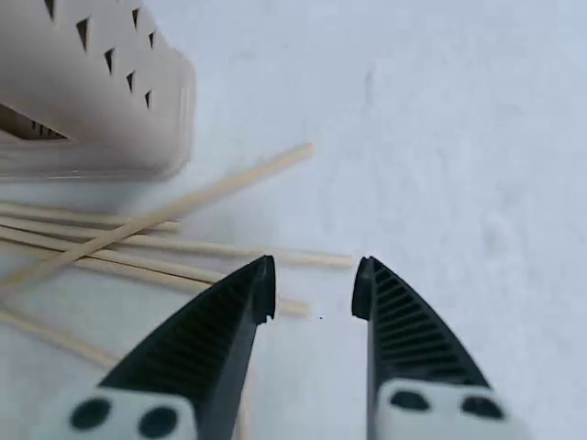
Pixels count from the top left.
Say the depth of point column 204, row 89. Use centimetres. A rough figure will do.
I'd say 23 cm.
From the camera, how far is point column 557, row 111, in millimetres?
It's roughly 208 mm from the lens.
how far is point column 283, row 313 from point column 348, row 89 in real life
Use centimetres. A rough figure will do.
It comes to 12 cm.
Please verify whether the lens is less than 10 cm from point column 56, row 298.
No
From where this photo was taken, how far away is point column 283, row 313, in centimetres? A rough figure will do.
I'd estimate 21 cm.
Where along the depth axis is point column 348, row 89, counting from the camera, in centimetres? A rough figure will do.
I'd estimate 22 cm.
